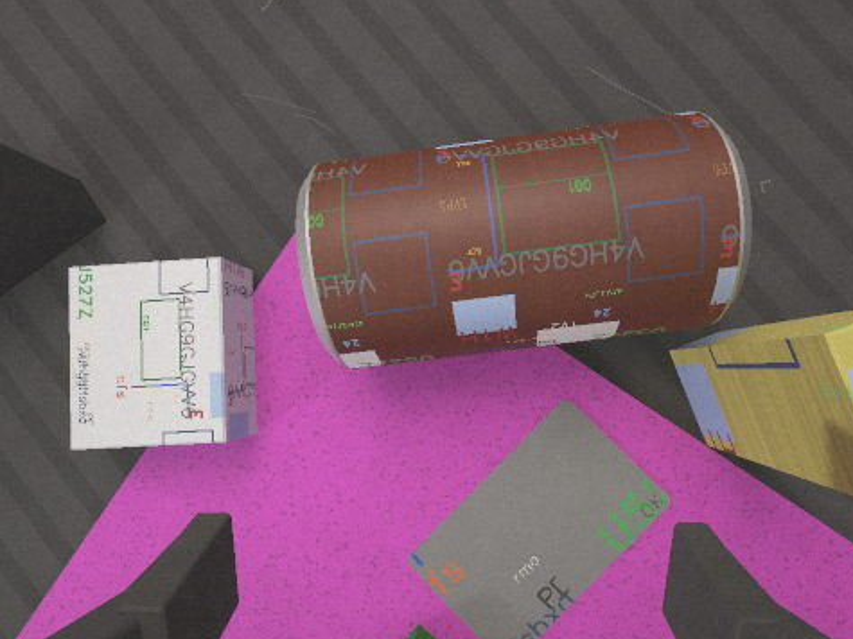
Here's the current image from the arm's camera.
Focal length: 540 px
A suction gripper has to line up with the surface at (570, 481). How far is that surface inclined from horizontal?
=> ~0°
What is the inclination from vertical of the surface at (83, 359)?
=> ~90°
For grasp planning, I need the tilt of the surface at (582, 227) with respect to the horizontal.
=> ~8°
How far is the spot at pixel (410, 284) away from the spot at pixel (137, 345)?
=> ~107mm
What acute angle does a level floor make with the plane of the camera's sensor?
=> ~8°
